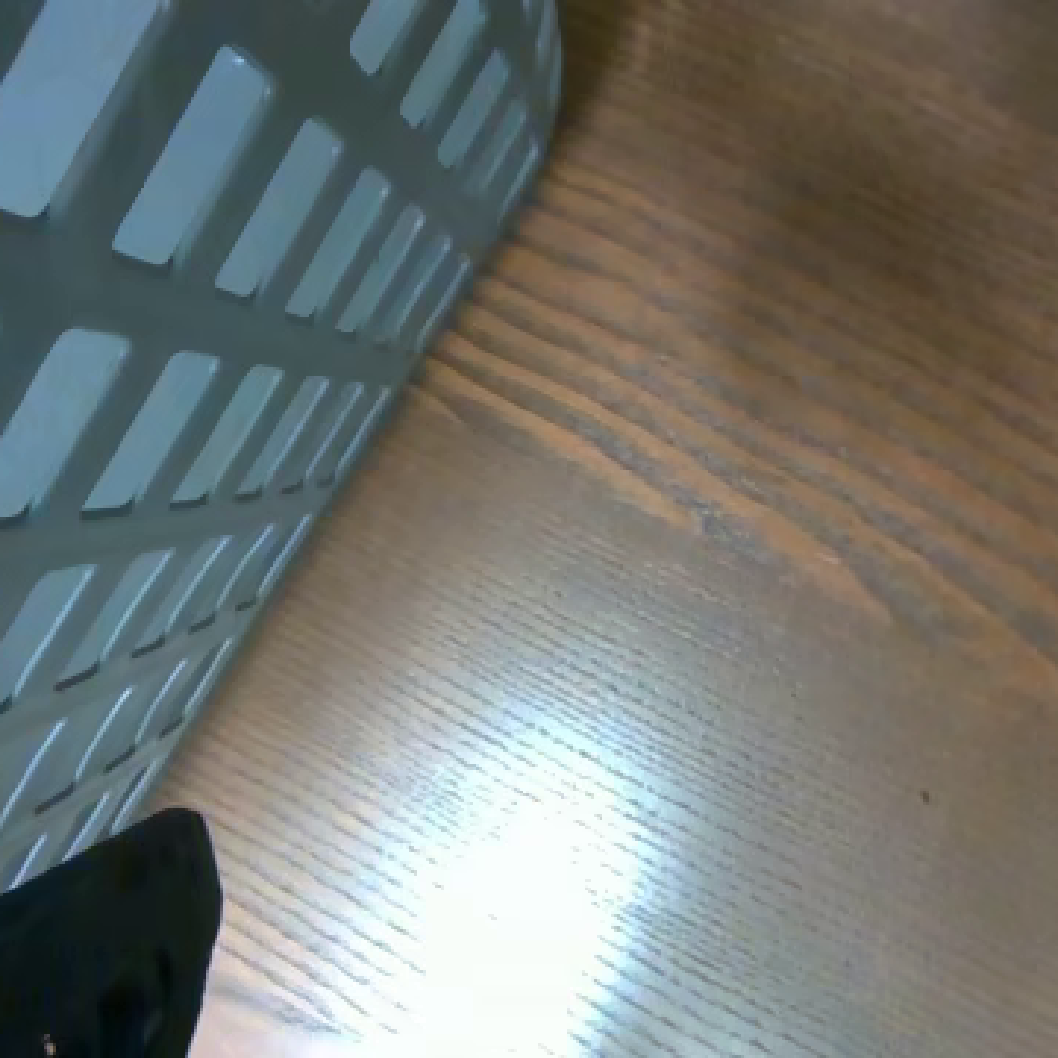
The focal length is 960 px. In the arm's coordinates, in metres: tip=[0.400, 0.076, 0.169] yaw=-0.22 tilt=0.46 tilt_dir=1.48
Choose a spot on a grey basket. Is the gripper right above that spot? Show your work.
Grey basket: at (116, 218)
Spot straight below the gripper: (701, 648)
Offset right in the image ≈ -0.067 m
Offset up in the image ≈ 0.070 m
Image right, in the arm's axes = (cos(yaw), sin(yaw)) = (cos(-0.22), sin(-0.22)) = (0.976, -0.218)
Image up, in the arm's axes = (-sin(yaw), cos(yaw)) = (0.218, 0.976)
Move = offset right · image right + offset up · image up = -0.067 · (0.976, -0.218) + 0.070 · (0.218, 0.976) = (-0.050, 0.083) m
Target = tip + move = (0.400, 0.076) + (-0.050, 0.083) = (0.350, 0.159) m
Length of the move = √((-0.050)² + 0.083²) = 0.097 m
Lined up (within 0.02 m)? 0.097 ≥ 0.02, so no
